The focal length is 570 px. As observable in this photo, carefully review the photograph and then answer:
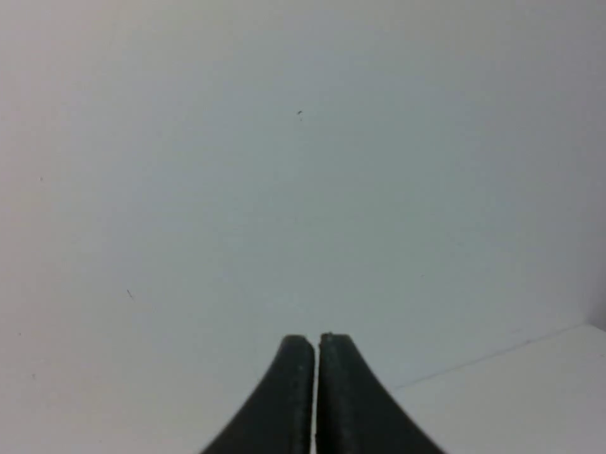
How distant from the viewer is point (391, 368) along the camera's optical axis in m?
0.83

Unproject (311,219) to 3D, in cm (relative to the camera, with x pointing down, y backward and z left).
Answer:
(-0.9, -67.2, -1.0)

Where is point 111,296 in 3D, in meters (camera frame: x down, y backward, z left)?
(0.073, -0.596, 0.200)

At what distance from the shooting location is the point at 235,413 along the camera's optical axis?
0.72 meters

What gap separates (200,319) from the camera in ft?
2.15

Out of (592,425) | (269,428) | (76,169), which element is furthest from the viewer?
(592,425)

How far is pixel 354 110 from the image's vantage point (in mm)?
647

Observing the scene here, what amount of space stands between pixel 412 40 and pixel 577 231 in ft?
1.51

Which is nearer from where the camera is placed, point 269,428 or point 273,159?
point 269,428

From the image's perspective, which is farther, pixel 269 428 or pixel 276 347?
pixel 276 347

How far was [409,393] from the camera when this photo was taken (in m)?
0.88

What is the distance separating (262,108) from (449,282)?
1.286 ft

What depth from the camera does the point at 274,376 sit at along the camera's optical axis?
9.3 cm

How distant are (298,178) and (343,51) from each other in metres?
0.15

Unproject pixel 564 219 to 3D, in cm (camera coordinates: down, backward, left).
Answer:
(-1.2, -88.0, -40.2)

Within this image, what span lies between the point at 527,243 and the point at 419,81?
341mm

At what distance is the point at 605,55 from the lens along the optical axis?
0.79 meters

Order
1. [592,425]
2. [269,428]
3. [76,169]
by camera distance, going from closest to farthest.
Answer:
1. [269,428]
2. [76,169]
3. [592,425]

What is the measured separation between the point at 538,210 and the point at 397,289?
0.26m

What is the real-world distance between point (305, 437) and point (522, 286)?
886mm

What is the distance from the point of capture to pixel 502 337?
36.14 inches

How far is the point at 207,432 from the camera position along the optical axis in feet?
2.35

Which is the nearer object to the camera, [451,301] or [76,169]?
[76,169]
